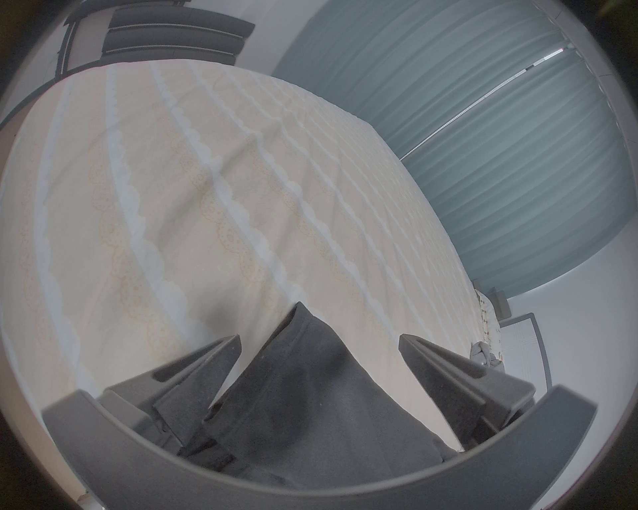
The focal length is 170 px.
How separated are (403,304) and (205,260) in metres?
0.26

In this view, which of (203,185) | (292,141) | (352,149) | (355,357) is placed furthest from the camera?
(352,149)

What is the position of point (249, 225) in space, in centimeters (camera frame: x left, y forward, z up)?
(5.8, 13.8, 2.5)

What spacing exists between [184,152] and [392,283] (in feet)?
0.98

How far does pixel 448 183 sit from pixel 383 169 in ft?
3.20

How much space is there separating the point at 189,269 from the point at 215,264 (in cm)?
1.8

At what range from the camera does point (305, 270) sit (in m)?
0.16

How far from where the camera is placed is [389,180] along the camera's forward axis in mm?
486

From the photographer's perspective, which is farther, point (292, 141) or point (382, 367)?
point (292, 141)

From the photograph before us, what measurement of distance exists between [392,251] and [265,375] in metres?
0.26

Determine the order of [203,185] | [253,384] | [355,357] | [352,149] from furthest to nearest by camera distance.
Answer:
[352,149] > [355,357] > [203,185] > [253,384]

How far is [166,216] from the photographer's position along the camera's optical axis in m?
0.10

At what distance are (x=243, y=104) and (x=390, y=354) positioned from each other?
423mm

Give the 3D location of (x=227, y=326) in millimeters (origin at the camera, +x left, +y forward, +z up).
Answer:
(59, 98, -46)

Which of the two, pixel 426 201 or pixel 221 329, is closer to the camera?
pixel 221 329

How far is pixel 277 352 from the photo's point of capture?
10.6cm

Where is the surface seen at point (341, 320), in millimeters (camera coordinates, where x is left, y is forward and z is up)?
(-22, 159, -63)

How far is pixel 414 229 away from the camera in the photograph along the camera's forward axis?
1.413ft

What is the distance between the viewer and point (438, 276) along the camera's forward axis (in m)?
0.42

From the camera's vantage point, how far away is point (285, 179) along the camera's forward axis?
18.8cm

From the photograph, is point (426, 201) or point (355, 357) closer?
point (355, 357)

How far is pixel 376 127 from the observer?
1.13m

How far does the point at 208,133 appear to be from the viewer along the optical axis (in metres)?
0.14
